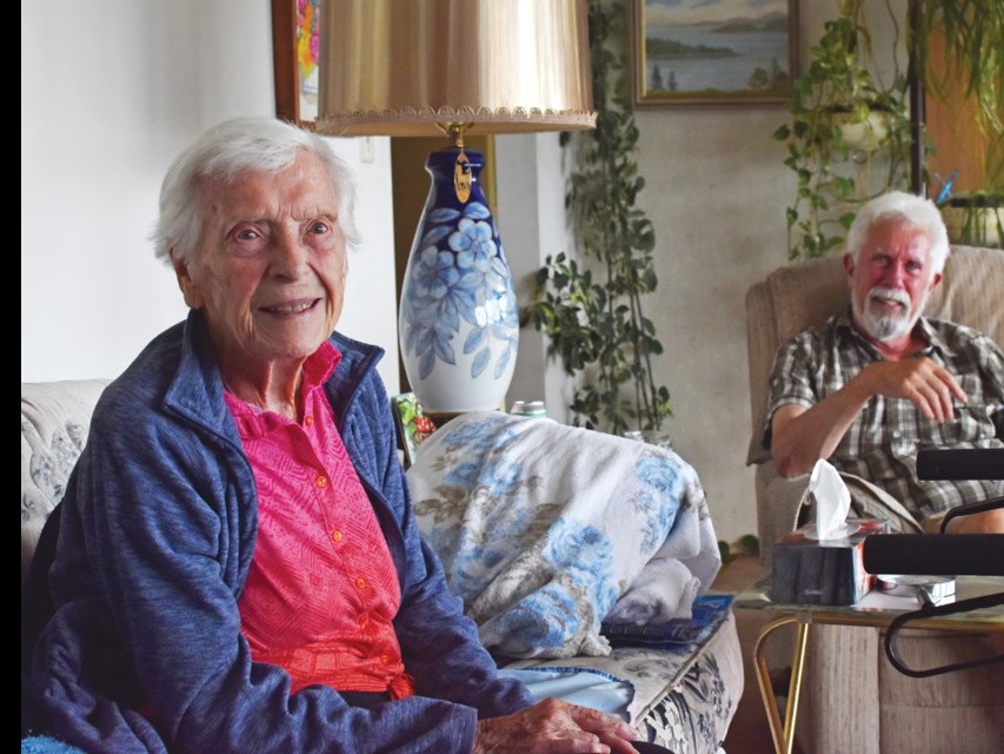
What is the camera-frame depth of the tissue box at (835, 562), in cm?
191.6
